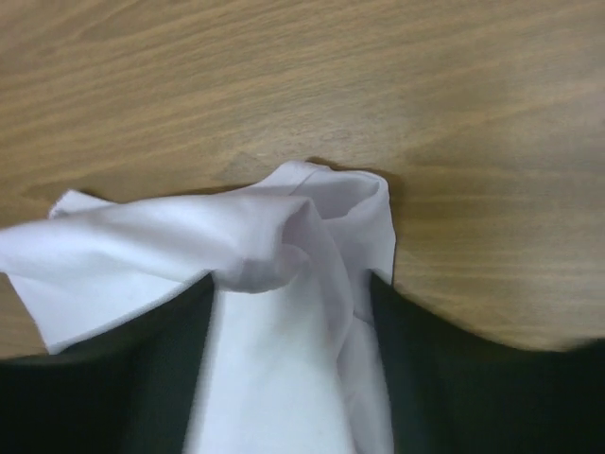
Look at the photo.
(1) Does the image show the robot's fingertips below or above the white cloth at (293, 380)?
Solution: Above.
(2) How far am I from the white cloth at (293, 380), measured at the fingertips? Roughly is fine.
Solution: 6cm.
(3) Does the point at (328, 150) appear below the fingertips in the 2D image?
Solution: No.
